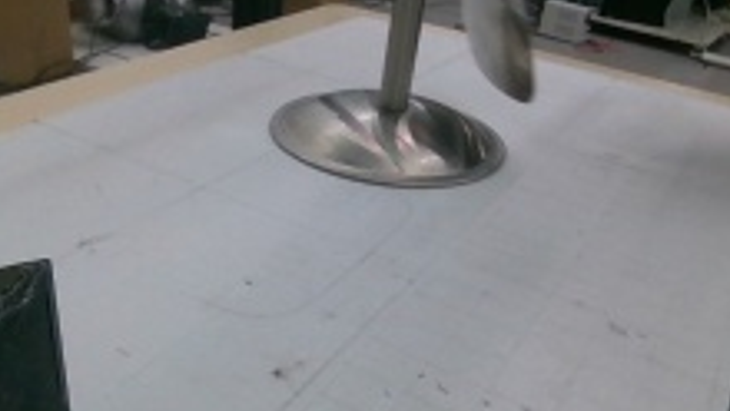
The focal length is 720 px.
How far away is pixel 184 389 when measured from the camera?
0.241 m

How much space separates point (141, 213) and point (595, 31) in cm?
338.6

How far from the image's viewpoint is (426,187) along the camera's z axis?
40.7cm

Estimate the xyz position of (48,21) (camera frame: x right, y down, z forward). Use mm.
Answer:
(-988, -572, 2214)

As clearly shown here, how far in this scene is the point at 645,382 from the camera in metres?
0.277

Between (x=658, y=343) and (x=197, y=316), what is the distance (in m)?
0.190

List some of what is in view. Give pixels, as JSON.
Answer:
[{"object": "spoon", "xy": [502, 18]}]

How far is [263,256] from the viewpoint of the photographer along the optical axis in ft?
1.060

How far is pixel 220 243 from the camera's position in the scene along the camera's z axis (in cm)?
32.8

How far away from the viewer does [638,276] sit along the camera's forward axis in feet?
1.144

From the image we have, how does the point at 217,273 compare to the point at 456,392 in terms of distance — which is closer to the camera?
the point at 456,392

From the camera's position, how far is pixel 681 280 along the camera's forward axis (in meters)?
0.352

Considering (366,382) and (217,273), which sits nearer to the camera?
(366,382)

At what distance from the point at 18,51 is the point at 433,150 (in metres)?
2.083

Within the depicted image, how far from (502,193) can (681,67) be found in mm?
2943

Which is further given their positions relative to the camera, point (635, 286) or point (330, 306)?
point (635, 286)

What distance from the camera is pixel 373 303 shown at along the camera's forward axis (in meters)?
0.302

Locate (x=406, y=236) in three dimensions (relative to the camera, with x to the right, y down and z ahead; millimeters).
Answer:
(20, 16, 356)
